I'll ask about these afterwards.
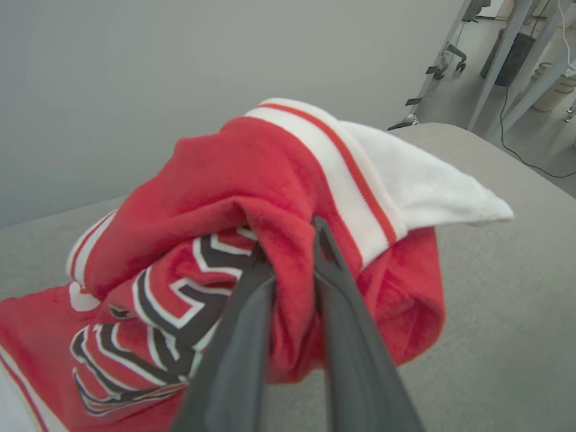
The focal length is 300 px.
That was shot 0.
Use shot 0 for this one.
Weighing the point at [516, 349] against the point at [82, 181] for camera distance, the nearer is the point at [516, 349].
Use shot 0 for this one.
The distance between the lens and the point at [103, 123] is 17.7 in.
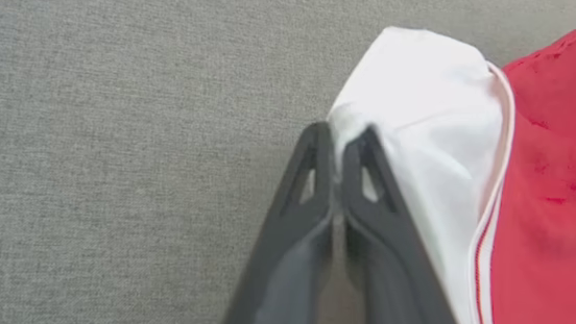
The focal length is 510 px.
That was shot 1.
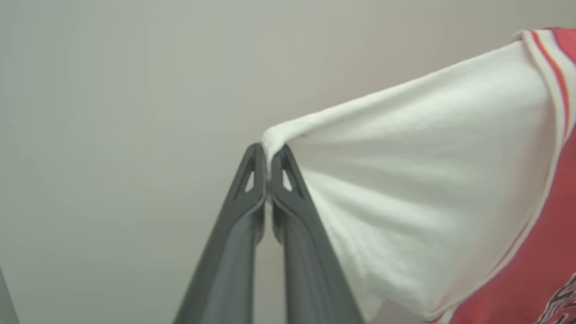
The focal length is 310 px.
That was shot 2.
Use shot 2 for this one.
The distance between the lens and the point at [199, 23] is 9.8 in.
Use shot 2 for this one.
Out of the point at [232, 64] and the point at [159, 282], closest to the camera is the point at [232, 64].
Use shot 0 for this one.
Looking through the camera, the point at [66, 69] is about 14.8 in away.
